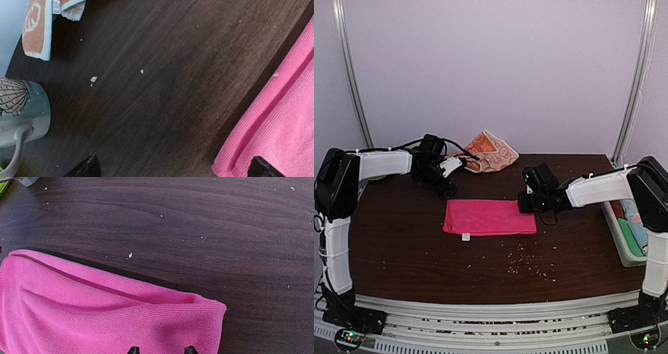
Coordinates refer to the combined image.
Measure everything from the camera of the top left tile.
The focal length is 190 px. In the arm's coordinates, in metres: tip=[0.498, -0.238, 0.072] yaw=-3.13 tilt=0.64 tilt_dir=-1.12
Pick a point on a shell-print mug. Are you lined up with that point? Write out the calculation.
Shell-print mug: at (9, 109)
Where the gripper would land if it went straight down: (196, 145)
Error right in the image ≈ -0.170 m
Error up in the image ≈ 0.020 m
Image right, in the arm's axes = (cos(yaw), sin(yaw)) = (cos(-3.13), sin(-3.13)) = (-1.000, -0.012)
Image up, in the arm's axes = (-sin(yaw), cos(yaw)) = (0.012, -1.000)
Move = error right × image right + error up × image up = -0.170 × (-1.000, -0.012) + 0.020 × (0.012, -1.000) = (0.170, -0.018) m
Target = tip + move = (0.498, -0.238) + (0.170, -0.018) = (0.668, -0.256) m
Distance to move = √(0.170² + (-0.018)²) = 0.171 m
Lined up (within 0.02 m)? 0.171 ≥ 0.02, so no
